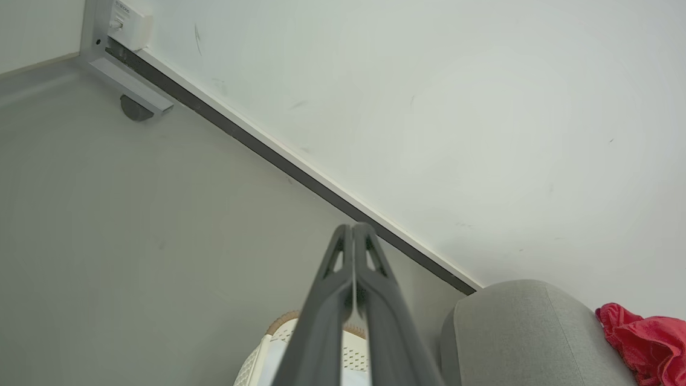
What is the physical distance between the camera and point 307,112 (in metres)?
0.748

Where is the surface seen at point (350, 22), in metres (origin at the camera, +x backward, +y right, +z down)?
(-0.621, 0.015, -0.353)

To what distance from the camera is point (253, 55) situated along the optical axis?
0.693 m

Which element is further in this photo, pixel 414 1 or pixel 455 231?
pixel 455 231

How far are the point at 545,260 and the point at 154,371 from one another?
3.333ft

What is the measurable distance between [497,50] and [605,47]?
204 mm

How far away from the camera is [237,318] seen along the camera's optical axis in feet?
1.706

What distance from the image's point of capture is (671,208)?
70.8 cm

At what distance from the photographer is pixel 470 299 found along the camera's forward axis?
716 millimetres

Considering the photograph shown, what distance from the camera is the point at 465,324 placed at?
67.2 cm

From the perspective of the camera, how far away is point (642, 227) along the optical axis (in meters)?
0.753

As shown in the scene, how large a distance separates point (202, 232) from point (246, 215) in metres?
0.112

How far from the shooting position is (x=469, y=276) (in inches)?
38.22

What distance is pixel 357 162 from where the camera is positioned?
2.635 feet

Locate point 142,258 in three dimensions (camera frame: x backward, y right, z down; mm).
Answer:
(-491, -341, 112)

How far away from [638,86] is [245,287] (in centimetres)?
90.0

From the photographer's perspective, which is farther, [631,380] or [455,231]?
[455,231]

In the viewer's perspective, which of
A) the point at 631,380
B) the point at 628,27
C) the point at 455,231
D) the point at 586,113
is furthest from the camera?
the point at 455,231

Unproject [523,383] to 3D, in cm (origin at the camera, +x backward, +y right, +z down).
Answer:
(-49.0, 32.3, 34.1)

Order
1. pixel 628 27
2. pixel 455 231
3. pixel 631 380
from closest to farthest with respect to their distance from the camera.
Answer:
pixel 631 380
pixel 628 27
pixel 455 231

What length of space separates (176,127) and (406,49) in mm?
563

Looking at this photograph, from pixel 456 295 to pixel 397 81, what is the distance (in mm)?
726

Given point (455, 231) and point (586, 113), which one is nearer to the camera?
point (586, 113)
